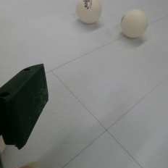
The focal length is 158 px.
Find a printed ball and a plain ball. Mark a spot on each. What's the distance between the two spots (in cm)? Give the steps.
Printed ball: at (88, 10), depth: about 22.5 cm
Plain ball: at (134, 23), depth: about 21.9 cm
Difference across the image: about 6.8 cm
Depth difference = 22.5 - 21.9 = 0.6 cm
Total distance = sqrt(difference across the image^2 + depth difference^2) = sqrt(6.8^2 + 0.6^2) = 6.8 cm
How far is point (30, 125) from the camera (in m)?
0.080
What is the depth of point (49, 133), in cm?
13.5
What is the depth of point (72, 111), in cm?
15.1
